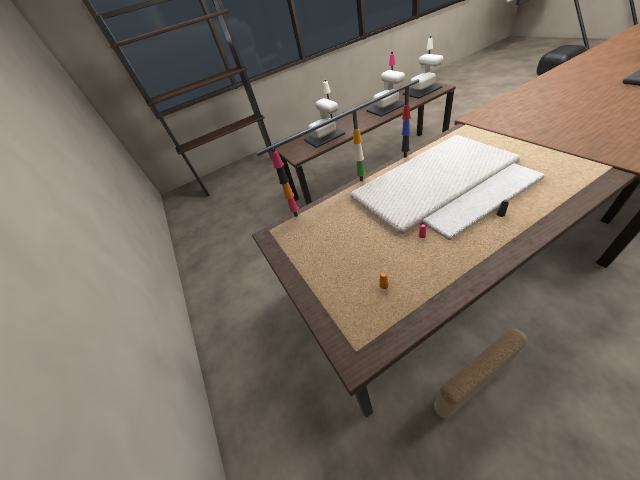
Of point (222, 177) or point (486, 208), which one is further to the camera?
point (222, 177)

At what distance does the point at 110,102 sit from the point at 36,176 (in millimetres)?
2609

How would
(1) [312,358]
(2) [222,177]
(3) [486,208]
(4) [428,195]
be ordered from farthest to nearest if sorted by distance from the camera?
(2) [222,177]
(1) [312,358]
(4) [428,195]
(3) [486,208]

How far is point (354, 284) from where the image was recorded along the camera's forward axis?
1.452 metres

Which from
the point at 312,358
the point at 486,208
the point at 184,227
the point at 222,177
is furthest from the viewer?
the point at 222,177

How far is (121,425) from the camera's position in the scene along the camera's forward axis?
1.093 m

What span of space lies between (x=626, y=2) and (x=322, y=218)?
709.9 centimetres

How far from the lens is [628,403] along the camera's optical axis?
4.821ft

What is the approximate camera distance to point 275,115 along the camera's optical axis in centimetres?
450.0

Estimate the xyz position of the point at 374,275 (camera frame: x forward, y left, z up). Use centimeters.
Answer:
(146.6, -30.0, -19.5)

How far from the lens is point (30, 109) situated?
1806mm

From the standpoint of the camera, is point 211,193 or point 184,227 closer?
point 184,227

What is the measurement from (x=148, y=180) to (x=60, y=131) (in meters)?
2.027

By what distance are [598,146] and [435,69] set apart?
16.107 ft

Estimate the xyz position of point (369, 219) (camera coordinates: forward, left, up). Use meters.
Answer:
(1.782, -0.331, 0.137)

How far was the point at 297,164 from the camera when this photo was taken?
262.2 cm

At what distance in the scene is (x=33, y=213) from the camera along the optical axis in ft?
4.211

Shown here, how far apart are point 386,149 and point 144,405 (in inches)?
148.34

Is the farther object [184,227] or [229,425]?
[184,227]

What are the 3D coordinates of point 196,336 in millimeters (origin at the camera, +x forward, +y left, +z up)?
(2326, 1078, -842)

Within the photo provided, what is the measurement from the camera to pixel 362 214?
1.830 m

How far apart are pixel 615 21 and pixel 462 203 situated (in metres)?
6.550

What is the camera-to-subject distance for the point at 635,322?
1728 millimetres
